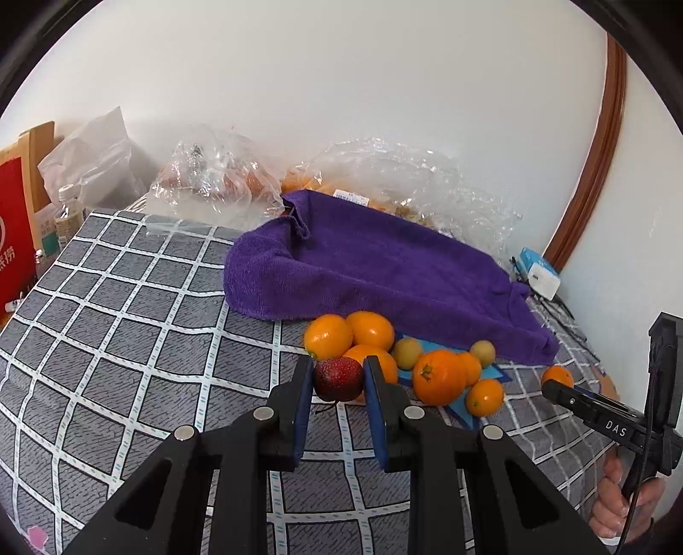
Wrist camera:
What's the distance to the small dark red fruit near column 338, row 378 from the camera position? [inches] 4.2
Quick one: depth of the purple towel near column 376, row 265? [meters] 0.300
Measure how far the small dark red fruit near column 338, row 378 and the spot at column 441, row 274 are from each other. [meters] 0.282
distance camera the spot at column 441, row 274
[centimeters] 34.1
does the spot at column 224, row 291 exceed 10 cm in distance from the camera Yes.
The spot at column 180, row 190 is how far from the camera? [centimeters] 25.6
